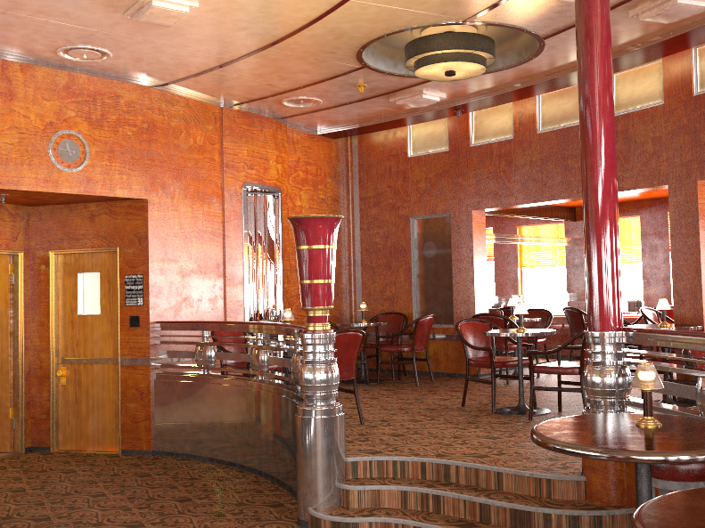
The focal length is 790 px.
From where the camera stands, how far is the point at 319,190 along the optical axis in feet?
33.8

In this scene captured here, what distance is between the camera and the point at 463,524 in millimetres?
4660

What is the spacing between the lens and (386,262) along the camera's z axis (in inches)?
417

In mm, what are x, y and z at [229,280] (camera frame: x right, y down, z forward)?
(-1333, 182, 8606)

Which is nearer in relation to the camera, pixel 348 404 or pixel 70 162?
pixel 70 162

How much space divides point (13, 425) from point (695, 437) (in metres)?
6.88

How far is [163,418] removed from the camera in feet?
24.7

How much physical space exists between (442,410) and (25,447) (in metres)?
4.13

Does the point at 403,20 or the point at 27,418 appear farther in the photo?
the point at 27,418

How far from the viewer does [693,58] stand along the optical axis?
7277mm

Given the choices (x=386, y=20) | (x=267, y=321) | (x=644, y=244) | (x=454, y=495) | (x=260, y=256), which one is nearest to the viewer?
(x=454, y=495)

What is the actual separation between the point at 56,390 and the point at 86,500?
225 centimetres

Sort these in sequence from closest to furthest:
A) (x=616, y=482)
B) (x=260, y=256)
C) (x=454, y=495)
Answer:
1. (x=616, y=482)
2. (x=454, y=495)
3. (x=260, y=256)

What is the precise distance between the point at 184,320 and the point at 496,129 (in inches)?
173

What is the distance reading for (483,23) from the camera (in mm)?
6176

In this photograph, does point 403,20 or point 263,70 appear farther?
point 263,70

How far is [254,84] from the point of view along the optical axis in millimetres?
7894

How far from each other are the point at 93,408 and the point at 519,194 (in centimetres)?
517

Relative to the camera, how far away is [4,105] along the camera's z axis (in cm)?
671

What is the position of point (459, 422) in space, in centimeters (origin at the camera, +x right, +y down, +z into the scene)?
(89, 132, 658)

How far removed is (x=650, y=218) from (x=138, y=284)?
697 cm

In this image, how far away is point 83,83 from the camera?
23.7 feet

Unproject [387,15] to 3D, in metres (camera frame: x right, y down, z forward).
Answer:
(0.26, -1.89, 5.97)
